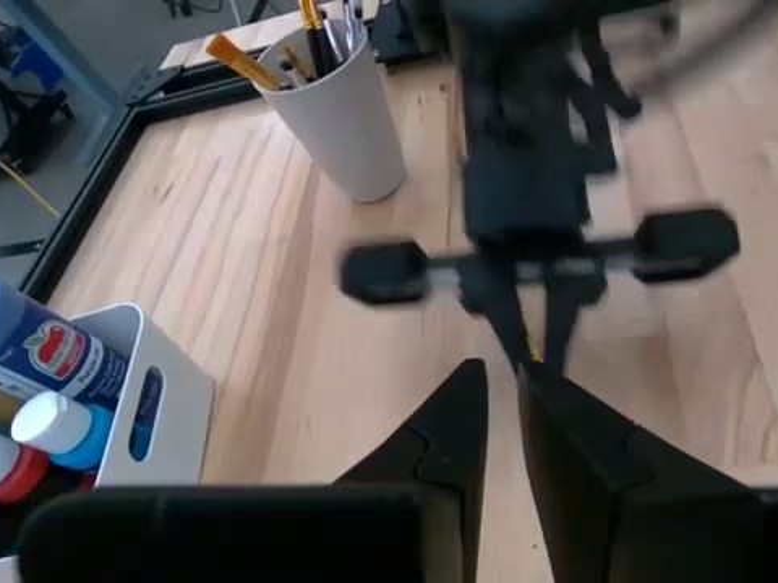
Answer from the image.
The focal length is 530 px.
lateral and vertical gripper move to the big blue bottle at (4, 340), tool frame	Left by 0.245 meters, down by 0.058 meters
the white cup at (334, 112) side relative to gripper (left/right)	Left
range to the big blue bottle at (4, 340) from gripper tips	0.292 meters
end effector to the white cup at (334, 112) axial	0.291 meters
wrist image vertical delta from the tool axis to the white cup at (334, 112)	Up by 0.051 meters
